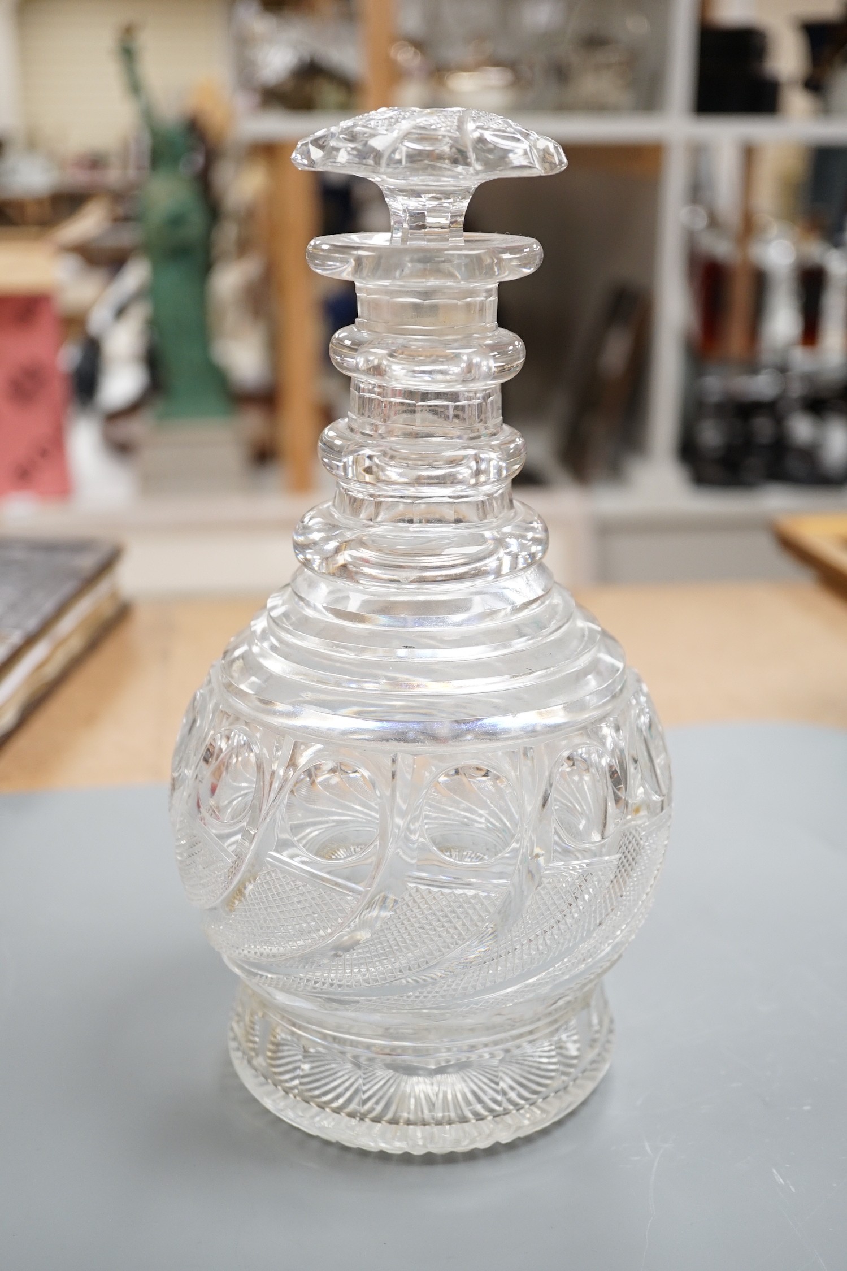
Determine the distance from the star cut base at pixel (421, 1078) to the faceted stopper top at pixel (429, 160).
I get 0.240 m.

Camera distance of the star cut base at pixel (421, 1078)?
About 0.544 m.

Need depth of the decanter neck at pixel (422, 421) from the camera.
0.523 m, roughly.

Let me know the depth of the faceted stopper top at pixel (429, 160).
Estimated at 0.505 m.

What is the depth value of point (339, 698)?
Roughly 0.519 m from the viewpoint.

